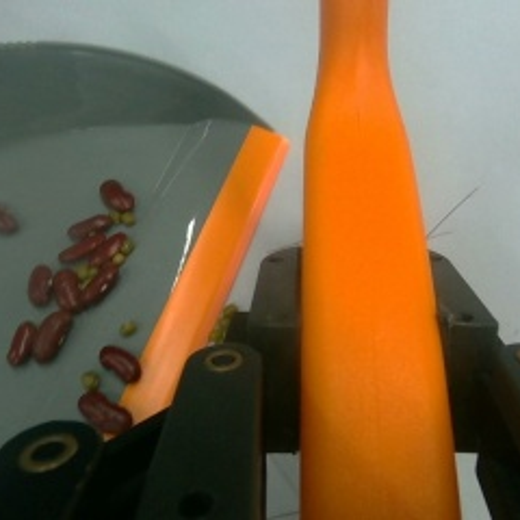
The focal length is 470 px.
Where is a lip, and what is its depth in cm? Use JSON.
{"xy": [211, 265], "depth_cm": 16.2}
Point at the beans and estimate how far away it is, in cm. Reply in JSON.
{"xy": [72, 284], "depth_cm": 16.2}
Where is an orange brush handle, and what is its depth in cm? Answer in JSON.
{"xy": [367, 248], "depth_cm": 8.4}
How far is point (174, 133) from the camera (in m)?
0.199
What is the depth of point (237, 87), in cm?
21.0
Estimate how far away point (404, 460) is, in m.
0.065
